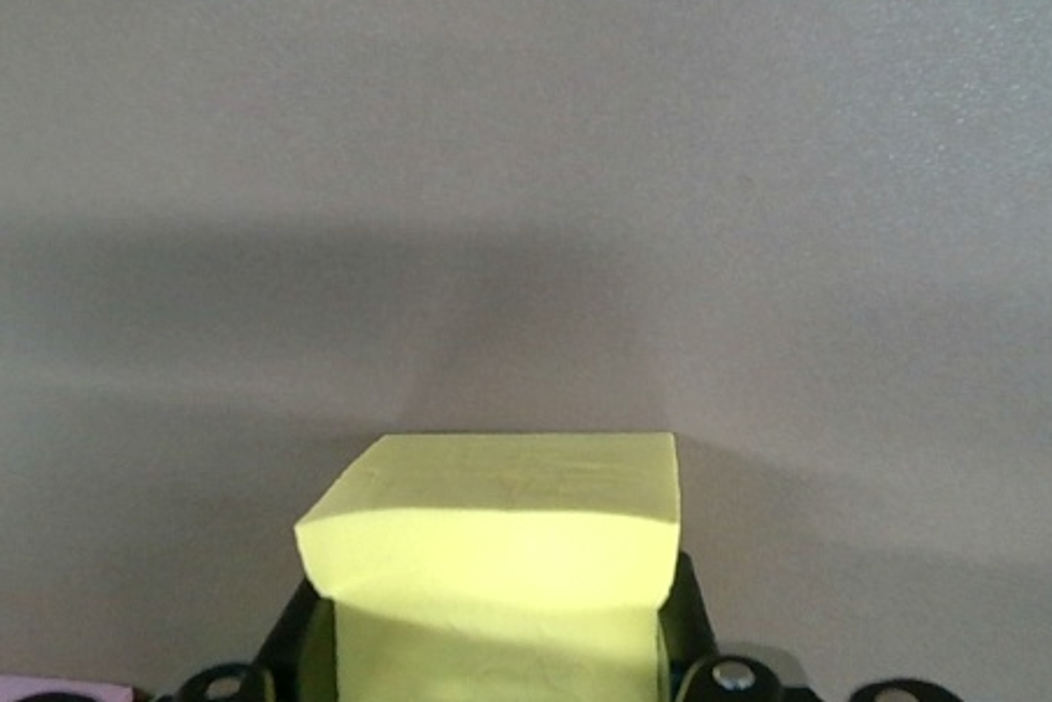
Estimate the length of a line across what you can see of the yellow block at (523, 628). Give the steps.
Physical span ≈ 4.7 cm
Edges: (337, 628), (656, 628)
Span in pixels = 656 - 337 = 319 px
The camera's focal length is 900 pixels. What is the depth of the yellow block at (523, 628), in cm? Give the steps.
Distance = focal length · physical span / span in pixels = 900 · 4.7 / 319 = 13.3 cm
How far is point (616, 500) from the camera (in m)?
0.135
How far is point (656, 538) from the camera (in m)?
0.128
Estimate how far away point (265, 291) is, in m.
0.195
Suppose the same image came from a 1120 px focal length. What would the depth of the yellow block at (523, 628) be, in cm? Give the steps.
Distance = focal length · physical span / span in pixels = 1120 · 4.7 / 319 = 16.5 cm
